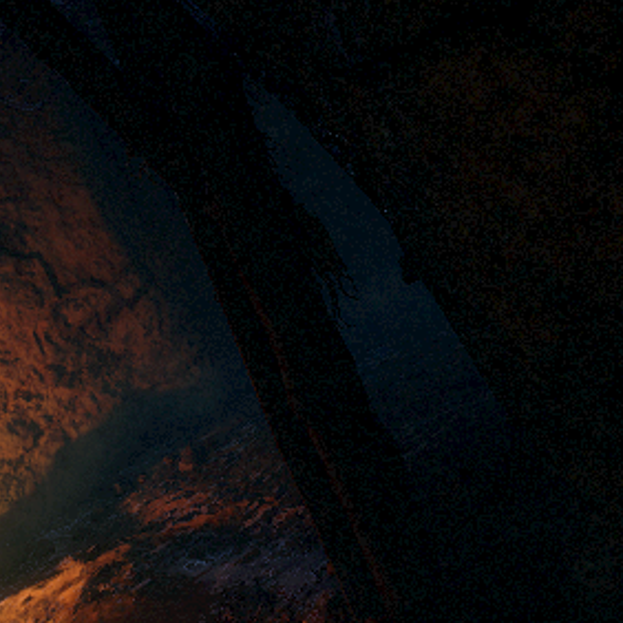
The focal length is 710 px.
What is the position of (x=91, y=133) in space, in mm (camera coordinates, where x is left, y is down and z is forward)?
(2497, -1993, 7663)

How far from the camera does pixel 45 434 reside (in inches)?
304

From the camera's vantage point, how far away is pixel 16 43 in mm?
6059

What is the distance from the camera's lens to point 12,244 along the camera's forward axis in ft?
24.3

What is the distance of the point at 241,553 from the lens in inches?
214

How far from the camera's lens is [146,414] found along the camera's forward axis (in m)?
8.64

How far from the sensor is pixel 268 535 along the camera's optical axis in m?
5.58

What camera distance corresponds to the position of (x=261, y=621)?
4.45 metres

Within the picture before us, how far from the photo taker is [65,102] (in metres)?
7.10

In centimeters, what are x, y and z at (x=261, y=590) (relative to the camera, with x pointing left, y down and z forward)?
(36, 186, 475)

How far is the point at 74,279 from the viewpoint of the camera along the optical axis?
7870 millimetres
